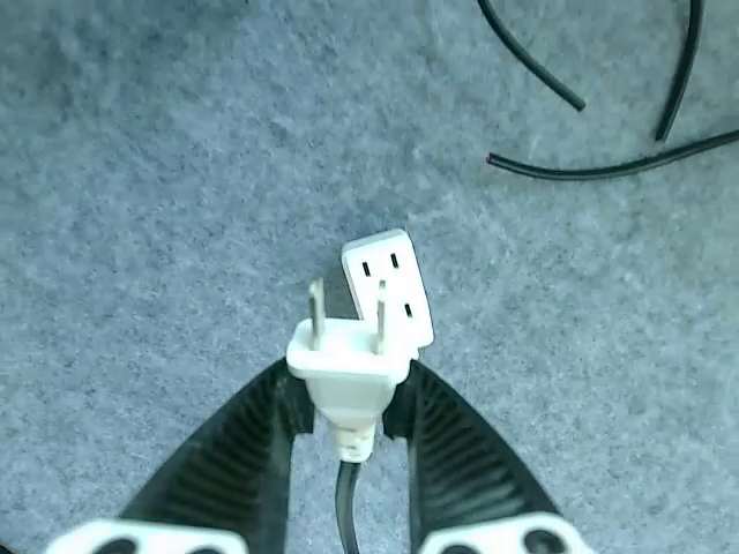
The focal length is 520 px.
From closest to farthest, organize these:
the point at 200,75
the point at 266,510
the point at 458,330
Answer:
the point at 266,510 < the point at 200,75 < the point at 458,330

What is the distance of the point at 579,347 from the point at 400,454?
9.8cm

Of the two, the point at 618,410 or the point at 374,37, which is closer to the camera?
the point at 374,37

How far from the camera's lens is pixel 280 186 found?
0.221 m

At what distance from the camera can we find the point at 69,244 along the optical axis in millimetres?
218

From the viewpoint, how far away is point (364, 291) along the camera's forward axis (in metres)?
0.212

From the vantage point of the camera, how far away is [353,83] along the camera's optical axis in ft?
0.709

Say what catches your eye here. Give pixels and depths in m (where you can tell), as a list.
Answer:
- white outlet block (394, 289)
- white two-prong plug (344, 372): 0.108 m

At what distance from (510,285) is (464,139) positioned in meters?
0.068

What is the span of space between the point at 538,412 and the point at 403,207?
0.117 meters

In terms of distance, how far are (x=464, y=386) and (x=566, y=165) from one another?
0.109 metres

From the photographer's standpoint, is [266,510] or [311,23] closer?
[266,510]

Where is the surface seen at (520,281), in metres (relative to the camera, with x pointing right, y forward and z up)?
(0.062, 0.237, -0.001)

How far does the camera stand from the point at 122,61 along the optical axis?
20.8 centimetres

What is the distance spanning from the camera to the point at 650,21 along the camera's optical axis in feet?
0.730

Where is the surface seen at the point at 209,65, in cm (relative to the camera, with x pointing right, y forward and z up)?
(-7.0, 21.0, 8.6)

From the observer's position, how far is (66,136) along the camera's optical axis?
8.32 inches

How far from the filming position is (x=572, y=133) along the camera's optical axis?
0.228m
